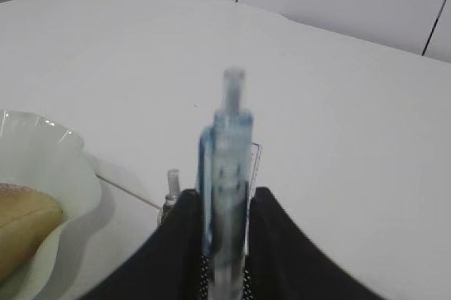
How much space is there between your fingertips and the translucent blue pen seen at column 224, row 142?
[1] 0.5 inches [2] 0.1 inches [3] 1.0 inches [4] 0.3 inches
3
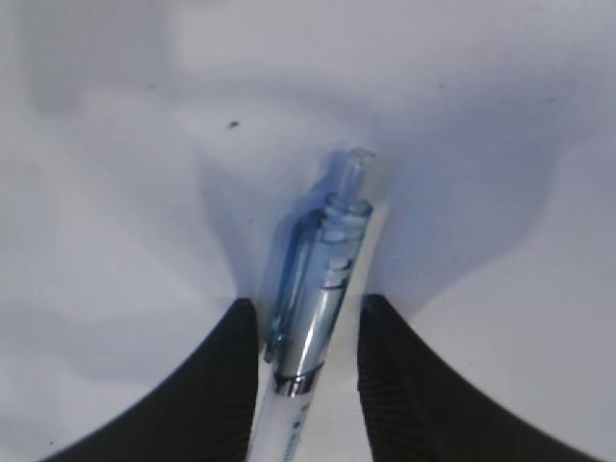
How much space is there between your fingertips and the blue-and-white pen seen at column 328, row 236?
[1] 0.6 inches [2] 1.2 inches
2
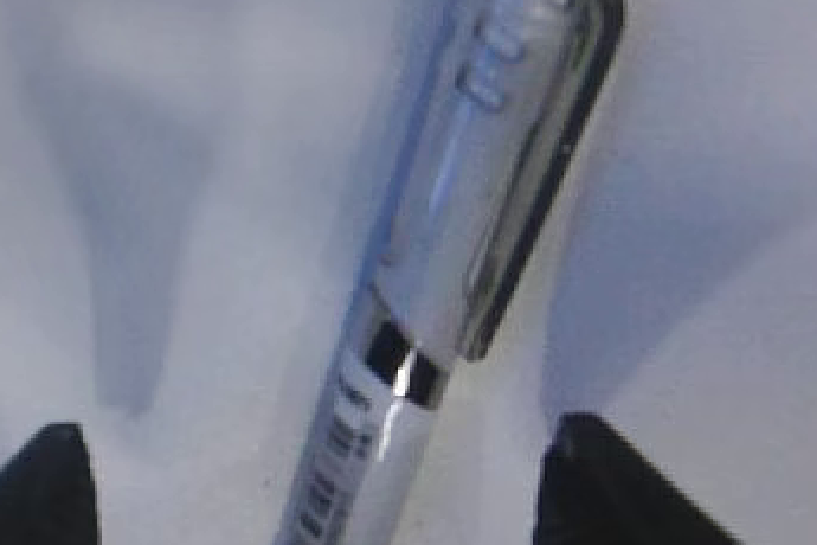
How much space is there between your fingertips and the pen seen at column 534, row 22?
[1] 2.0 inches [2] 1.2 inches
1
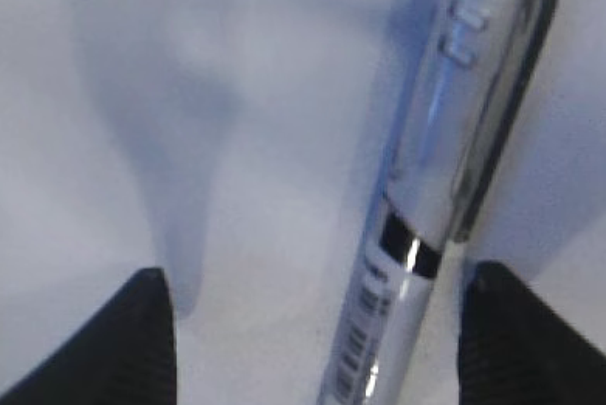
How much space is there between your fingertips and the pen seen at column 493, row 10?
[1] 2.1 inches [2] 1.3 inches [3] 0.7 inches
1
